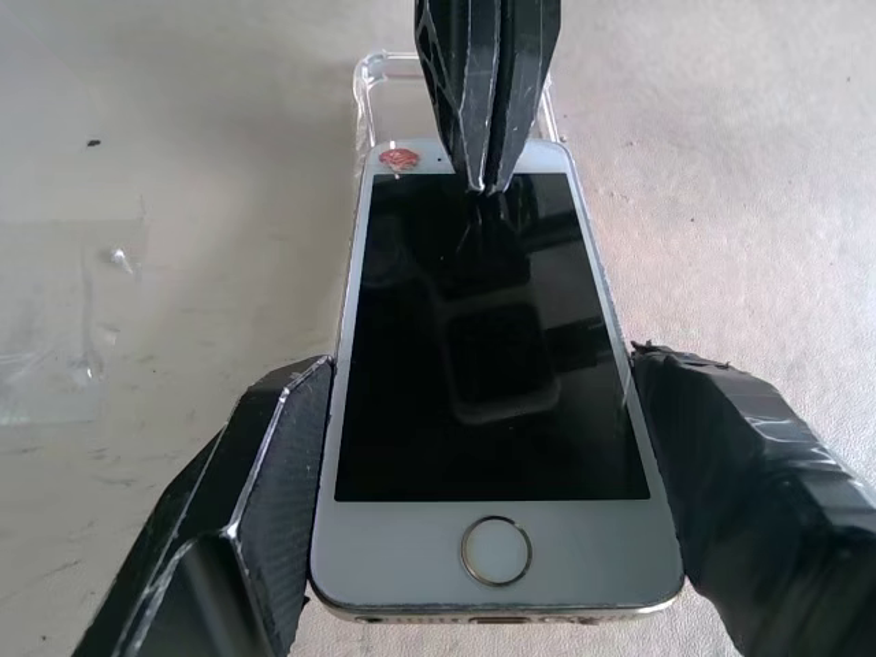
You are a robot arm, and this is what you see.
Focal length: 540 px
Q1. Of the two objects the phone and the home button, which is shorter lengthwise in real life?
A1. home button

Q2. The home button is staying where it is; to get the small red sticker there, must it go farther from the camera or closer to it?
A2. closer

Q3. Which is it in the photo: is the phone up or down from the small red sticker?
A3. down

Q4. Tell me whether the small red sticker has to head closer to the camera or farther from the camera to reach the phone.
A4. closer

Q5. To head to the small red sticker, should the home button move down or up in the image?
A5. up

